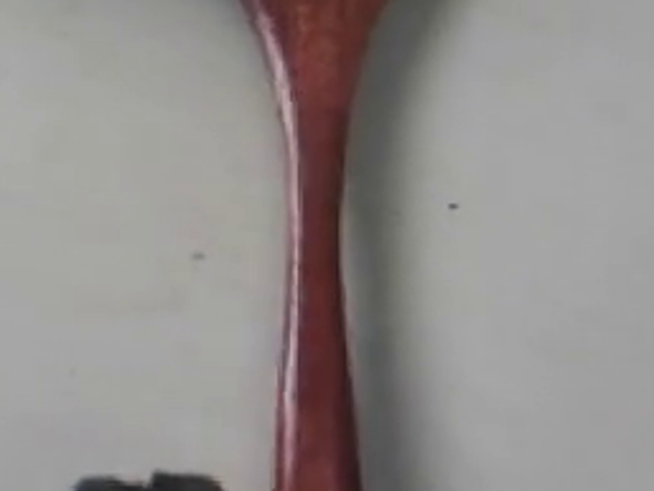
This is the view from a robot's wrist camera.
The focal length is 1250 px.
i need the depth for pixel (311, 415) 16.8 centimeters.
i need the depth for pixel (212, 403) 17.7 centimeters.
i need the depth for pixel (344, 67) 18.2 centimeters.
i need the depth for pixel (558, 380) 18.5 centimeters.
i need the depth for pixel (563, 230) 19.1 centimeters.
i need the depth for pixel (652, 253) 19.2 centimeters.
